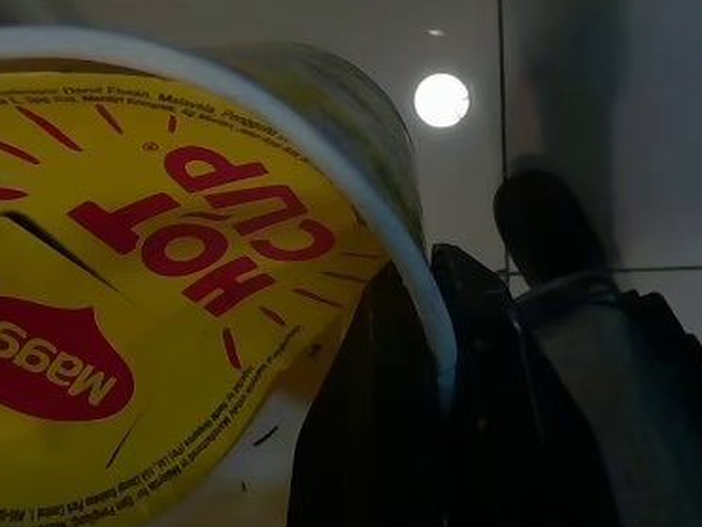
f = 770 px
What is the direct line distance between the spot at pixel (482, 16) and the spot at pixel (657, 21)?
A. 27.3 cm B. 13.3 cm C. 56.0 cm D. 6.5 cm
B
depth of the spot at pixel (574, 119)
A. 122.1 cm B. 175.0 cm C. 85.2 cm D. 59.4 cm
D
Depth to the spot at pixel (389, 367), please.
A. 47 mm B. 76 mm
B
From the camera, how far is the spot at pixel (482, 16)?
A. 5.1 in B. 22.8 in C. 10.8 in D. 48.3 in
B
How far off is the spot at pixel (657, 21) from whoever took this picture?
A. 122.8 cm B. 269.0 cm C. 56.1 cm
C
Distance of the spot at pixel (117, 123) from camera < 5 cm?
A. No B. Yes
A
